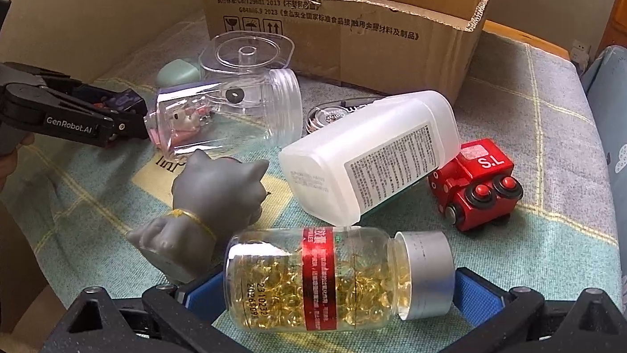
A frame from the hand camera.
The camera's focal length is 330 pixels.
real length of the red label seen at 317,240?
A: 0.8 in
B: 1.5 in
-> B
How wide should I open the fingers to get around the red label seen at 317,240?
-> 0.5 in.
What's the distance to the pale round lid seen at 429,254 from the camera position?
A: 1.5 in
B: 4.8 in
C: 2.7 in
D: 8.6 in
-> B
